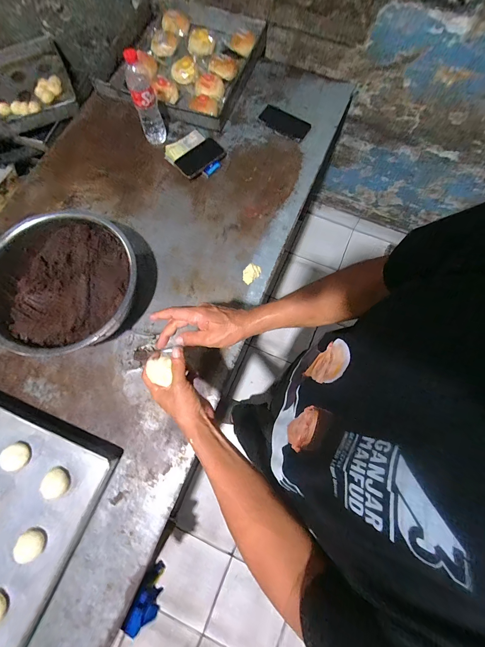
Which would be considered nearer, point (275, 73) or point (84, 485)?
point (84, 485)

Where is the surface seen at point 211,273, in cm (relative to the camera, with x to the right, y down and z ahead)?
(-8.3, -13.2, 72.6)

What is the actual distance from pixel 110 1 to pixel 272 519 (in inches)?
74.25

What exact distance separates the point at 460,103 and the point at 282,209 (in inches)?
29.60

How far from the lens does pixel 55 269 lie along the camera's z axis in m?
0.65

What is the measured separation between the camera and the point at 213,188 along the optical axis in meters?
0.82

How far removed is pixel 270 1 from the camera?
924 millimetres

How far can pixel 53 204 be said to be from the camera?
817 mm

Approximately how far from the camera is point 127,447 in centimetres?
63.0

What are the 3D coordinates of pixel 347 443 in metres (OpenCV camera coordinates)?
(0.094, 0.107, 0.244)

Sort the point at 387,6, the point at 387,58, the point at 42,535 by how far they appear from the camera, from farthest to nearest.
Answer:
1. the point at 387,58
2. the point at 387,6
3. the point at 42,535

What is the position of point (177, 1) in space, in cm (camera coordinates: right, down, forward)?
(-24.8, -123.0, 104.3)

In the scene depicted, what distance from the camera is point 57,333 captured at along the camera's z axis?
613 millimetres

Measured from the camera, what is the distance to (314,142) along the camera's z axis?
880 mm

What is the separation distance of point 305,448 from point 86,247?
0.65m

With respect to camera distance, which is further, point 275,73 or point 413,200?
point 413,200

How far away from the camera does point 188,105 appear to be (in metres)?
0.89

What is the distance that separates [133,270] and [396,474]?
0.62m

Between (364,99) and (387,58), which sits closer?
(387,58)

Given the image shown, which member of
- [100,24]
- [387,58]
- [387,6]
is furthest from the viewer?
[100,24]

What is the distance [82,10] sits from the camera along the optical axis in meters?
1.23

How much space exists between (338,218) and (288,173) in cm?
77.6

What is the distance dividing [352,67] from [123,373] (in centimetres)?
130.0
